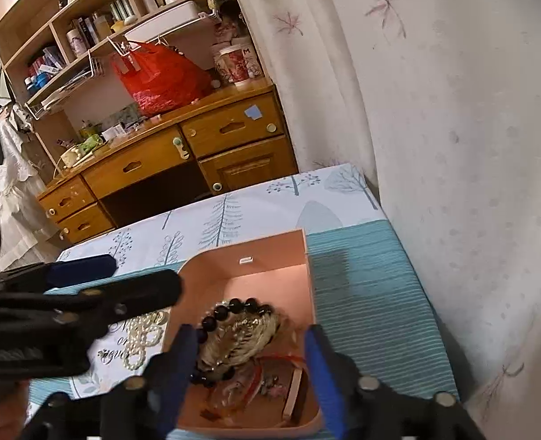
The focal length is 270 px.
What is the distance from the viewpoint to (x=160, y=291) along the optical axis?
0.115 metres

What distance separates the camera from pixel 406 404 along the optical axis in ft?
0.210

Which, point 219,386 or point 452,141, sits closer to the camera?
point 452,141

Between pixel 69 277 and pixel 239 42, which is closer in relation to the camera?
pixel 69 277

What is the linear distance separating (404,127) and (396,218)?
0.123 m

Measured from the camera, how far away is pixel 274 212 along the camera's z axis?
0.373 metres

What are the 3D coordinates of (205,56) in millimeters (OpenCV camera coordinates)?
(-291, -805, 1130)

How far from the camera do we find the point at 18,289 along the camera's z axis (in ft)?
0.341

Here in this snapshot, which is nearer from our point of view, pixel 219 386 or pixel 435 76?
pixel 435 76

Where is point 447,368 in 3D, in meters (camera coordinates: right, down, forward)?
(0.144, 0.109, 0.158)

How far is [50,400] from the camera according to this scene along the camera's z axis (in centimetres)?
5.0

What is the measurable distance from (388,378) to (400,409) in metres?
0.138

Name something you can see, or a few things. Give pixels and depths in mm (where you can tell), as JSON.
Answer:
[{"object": "pearl bracelet", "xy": [143, 336]}, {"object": "pink open box", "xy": [263, 265], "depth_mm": 283}, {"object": "black bead bracelet", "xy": [245, 307]}]

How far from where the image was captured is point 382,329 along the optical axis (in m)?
0.205

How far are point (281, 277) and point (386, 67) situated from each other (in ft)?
0.717

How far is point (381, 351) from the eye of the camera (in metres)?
0.190

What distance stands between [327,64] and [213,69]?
3.062 ft

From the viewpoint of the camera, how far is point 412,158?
0.610 ft
